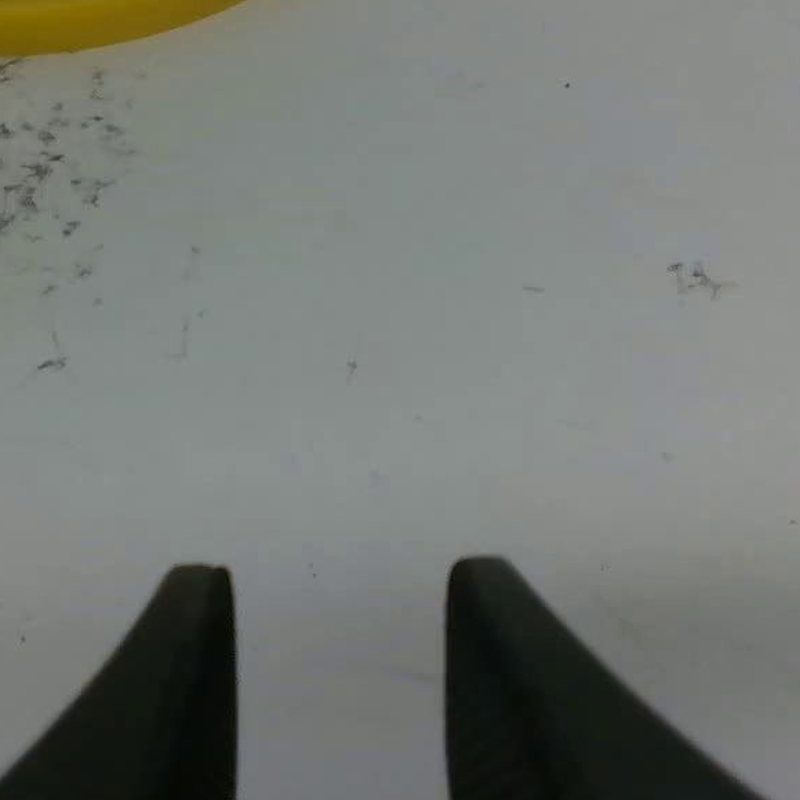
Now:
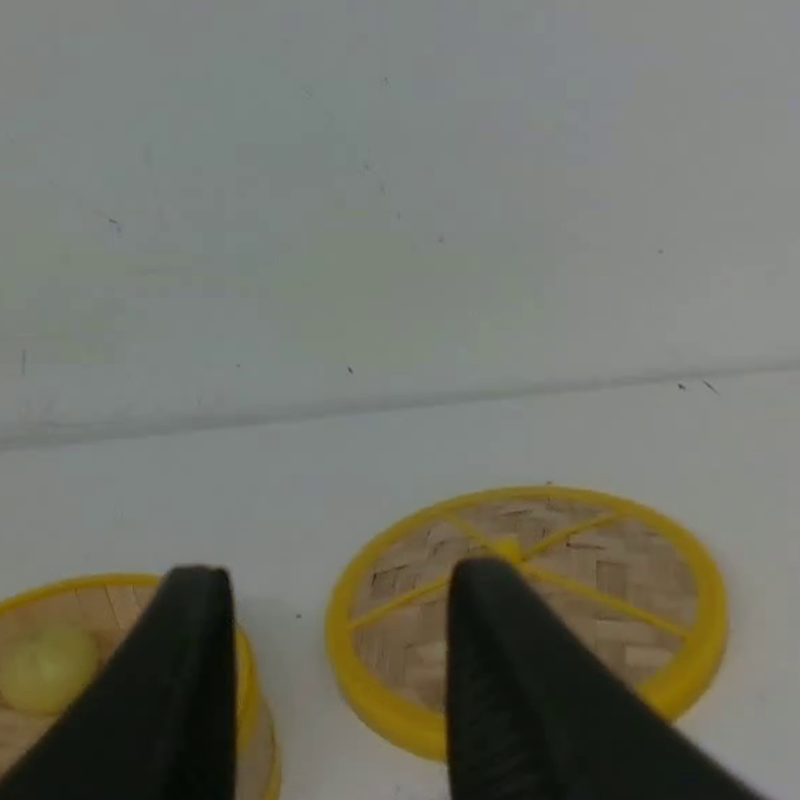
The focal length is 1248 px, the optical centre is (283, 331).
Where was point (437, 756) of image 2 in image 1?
out of view
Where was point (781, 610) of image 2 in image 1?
out of view
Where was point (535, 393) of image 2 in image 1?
out of view
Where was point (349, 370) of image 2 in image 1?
out of view
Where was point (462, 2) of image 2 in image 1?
out of view
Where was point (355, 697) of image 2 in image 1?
out of view
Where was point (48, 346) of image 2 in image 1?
out of view
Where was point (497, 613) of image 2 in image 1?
on the gripper
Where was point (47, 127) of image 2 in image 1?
out of view
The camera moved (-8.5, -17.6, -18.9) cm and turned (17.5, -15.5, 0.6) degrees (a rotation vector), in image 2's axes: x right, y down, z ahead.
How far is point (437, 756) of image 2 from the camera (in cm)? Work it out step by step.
Match in image 1: out of view, so can't triangulate
Estimated depth ≈ 63.1 cm
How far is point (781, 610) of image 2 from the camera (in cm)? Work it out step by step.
Match in image 1: out of view, so can't triangulate
Estimated depth ≈ 67.7 cm
